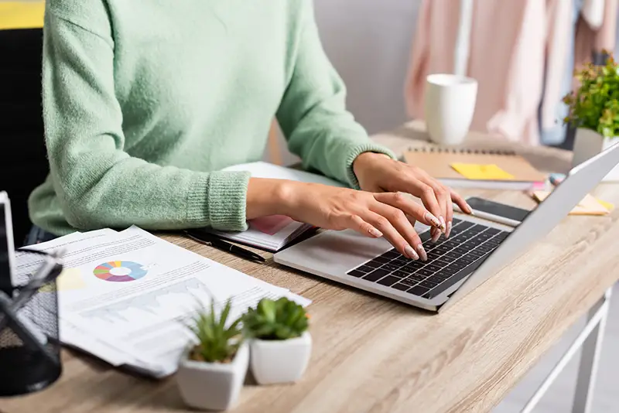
Depth to the pen seen at column 224, row 246, please.
A. 8.7 feet
B. 4.1 feet
C. 18.3 feet
D. 2.0 feet
B
Camera-to-laptop keyboard seen at column 437, row 263 range?
A. 4.0 feet
B. 2.0 feet
C. 8.1 feet
A
Estimate the distance that separates the white ceramic mug seen at column 449, row 107 and the notebook seen at column 477, row 168. (in feet)
0.5 feet.
Quick one: depth of the white ceramic mug seen at column 449, row 107?
A. 8.5 feet
B. 5.6 feet
B
How far into the scene is the notebook seen at column 477, row 168, counting from the camera?
A. 5.2 feet
B. 2.5 feet
C. 10.9 feet
A
Where along the depth axis is the smartphone seen at column 497, row 211, counting from the camera?
A. 1.4 feet
B. 0.8 feet
C. 2.5 feet
D. 4.7 feet
D
